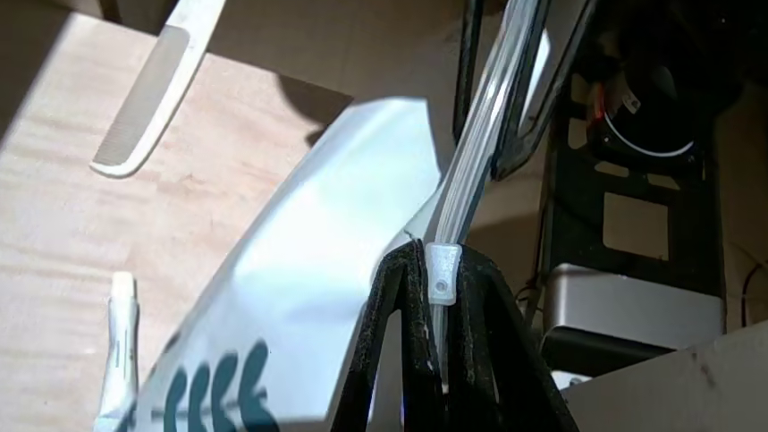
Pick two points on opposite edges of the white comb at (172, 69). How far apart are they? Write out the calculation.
Actual span ≈ 2.7 cm
Edges: (148, 57), (191, 79)
Span in the image = √((191 - 148)² + (79 - 57)²) = 48 px
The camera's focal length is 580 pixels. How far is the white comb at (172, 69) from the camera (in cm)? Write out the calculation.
Depth = focal length × actual span / span in the image = 580 × 2.7 / 48 = 32.6 cm
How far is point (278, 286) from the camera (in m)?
0.142
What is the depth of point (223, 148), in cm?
31.5
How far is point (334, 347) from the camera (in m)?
0.132
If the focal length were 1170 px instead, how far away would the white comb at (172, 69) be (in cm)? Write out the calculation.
Depth = focal length × actual span / span in the image = 1170 × 2.7 / 48 = 65.8 cm
